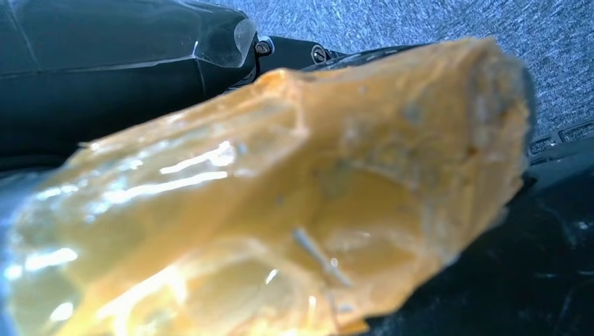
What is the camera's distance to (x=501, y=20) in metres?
0.540

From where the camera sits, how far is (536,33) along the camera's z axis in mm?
506

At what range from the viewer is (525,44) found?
0.516 metres
